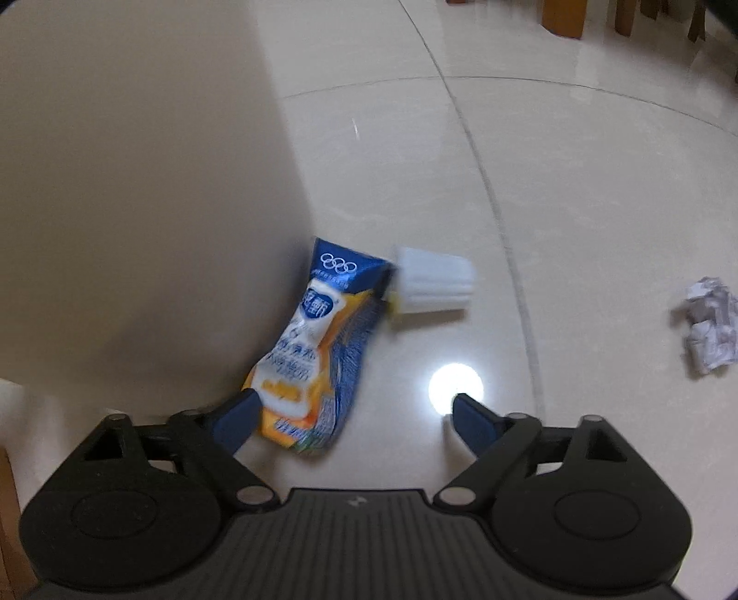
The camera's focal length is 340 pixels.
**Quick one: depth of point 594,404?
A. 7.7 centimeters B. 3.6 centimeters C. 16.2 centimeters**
C

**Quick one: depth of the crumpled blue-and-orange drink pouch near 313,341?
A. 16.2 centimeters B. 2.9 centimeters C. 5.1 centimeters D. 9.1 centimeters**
A

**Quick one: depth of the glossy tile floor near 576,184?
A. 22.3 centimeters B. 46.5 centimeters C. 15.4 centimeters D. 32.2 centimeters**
A

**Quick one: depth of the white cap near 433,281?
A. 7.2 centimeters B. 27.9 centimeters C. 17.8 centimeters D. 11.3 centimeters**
C

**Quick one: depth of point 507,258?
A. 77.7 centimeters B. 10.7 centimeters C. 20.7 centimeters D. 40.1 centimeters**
C

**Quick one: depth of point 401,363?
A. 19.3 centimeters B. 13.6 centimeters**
A

